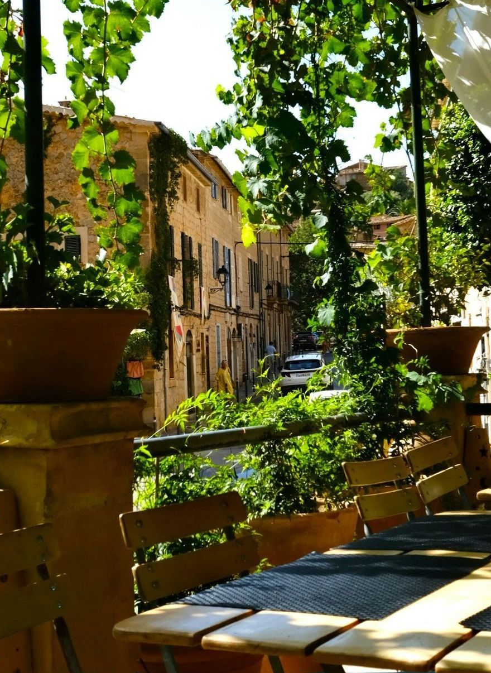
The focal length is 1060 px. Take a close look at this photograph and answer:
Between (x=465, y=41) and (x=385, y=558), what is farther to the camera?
(x=465, y=41)

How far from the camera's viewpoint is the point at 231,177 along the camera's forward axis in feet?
15.8

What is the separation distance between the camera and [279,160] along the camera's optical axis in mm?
4522

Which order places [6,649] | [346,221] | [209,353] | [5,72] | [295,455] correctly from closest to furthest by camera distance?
1. [6,649]
2. [5,72]
3. [295,455]
4. [346,221]
5. [209,353]

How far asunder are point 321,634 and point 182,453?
1700 millimetres

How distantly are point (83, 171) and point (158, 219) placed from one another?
19.8m

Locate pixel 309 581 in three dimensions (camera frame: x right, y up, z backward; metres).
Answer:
(0.12, -0.46, -2.00)

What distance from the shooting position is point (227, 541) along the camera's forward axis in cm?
252

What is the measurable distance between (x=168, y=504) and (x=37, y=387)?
785mm

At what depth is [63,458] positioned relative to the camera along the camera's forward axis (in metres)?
2.30

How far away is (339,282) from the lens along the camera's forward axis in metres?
4.57

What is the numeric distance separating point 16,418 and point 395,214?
4086 mm

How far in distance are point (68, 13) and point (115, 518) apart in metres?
1.74

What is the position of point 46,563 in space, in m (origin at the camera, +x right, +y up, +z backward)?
(-0.38, -0.44, -2.04)

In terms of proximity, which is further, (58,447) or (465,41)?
(465,41)

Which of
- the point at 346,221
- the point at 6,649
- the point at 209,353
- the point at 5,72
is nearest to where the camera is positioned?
the point at 6,649

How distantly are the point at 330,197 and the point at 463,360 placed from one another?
98cm

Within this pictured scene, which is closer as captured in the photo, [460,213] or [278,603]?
[278,603]

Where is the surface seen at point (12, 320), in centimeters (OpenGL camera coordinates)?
(-50, 3, -227)

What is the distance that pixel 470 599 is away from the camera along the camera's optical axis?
1.77 m

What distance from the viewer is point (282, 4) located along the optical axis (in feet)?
15.7

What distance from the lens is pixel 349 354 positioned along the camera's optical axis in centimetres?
446

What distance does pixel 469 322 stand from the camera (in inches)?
772
